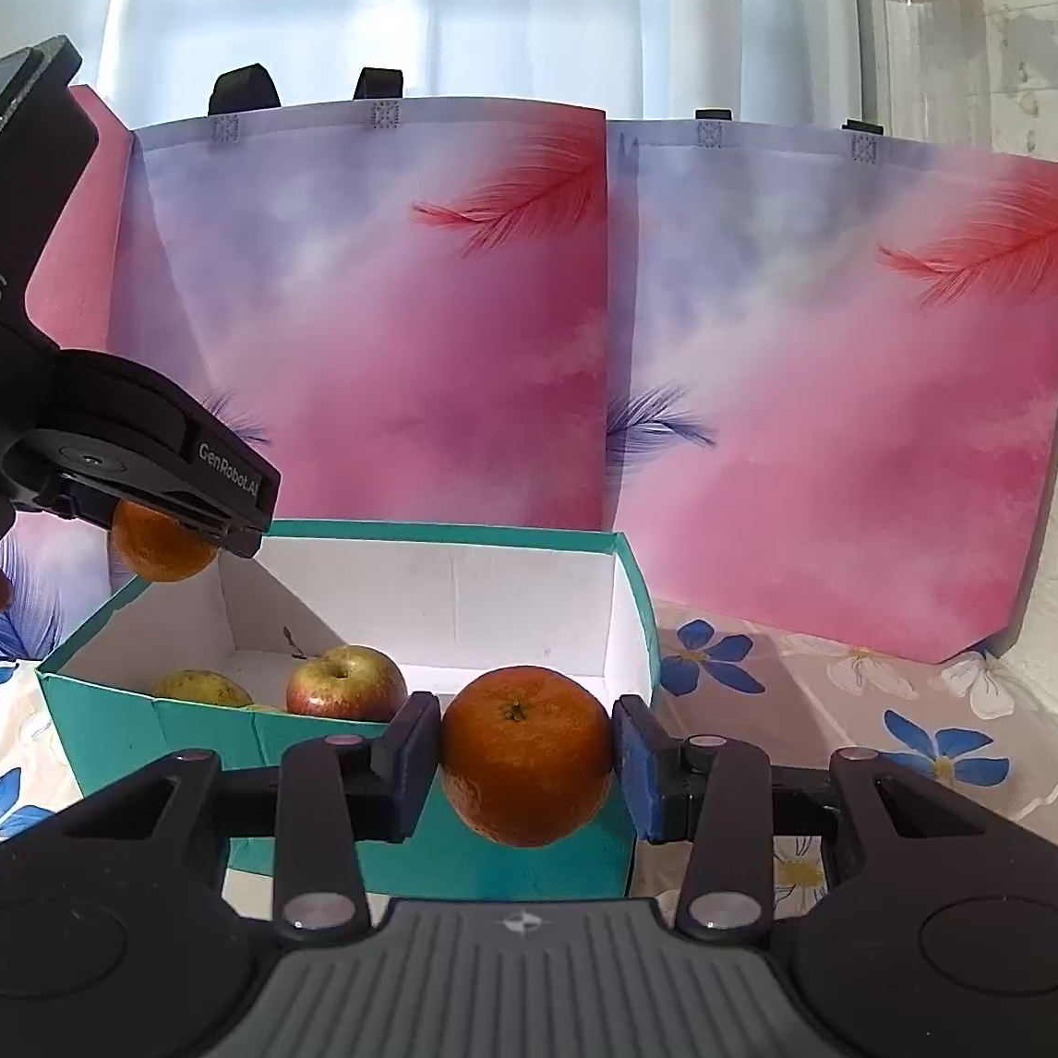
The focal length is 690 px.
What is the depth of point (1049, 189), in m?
0.33
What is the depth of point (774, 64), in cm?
50.4
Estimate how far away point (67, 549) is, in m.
0.44
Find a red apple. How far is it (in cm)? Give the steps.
Position in the image: (349, 681)
Edge pixels: (291, 677), (406, 687)
Span in pixels = √((406 - 291)² + (687 - 677)²) = 115 px
Physical span ≈ 6.5 cm
Distance from the camera = focal length · physical span / span in pixels = 690 · 6.5 / 115 = 39.0 cm
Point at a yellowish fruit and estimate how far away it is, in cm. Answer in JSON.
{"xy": [202, 686], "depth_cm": 34.3}
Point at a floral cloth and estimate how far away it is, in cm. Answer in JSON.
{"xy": [931, 751], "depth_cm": 37.7}
